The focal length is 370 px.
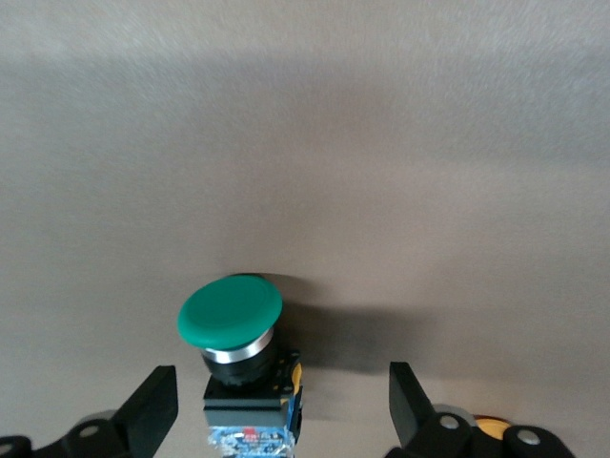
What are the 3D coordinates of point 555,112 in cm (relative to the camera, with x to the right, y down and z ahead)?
(7.7, -3.8, 11.4)

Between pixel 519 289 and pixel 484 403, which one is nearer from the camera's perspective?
pixel 519 289

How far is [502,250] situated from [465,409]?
0.264 ft

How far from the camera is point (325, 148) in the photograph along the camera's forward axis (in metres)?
0.13

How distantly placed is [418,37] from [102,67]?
10.4 cm

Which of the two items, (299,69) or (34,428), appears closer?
(299,69)

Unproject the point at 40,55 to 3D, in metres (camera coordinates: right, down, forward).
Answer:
(-0.092, -0.061, 0.126)

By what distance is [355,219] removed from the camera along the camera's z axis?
13.6 centimetres

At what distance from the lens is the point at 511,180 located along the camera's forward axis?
0.12 m

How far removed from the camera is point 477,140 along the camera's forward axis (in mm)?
120

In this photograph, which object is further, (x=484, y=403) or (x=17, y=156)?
(x=484, y=403)

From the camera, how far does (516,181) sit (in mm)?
124

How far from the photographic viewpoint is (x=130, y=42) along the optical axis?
121mm

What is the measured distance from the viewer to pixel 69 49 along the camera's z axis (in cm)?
12.4

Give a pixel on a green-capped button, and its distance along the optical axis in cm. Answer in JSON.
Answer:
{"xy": [231, 316], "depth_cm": 13.3}

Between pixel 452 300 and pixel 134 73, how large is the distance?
0.14 metres

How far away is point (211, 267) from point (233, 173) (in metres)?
0.04

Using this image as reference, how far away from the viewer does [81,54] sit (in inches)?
4.88
